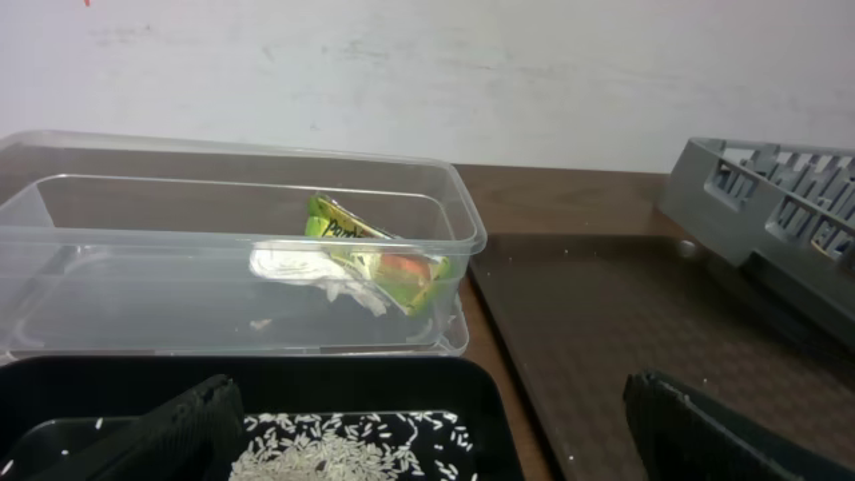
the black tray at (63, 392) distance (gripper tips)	24.7 centimeters
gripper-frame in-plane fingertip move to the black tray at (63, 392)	19.9 centimeters left / 10.4 centimeters down
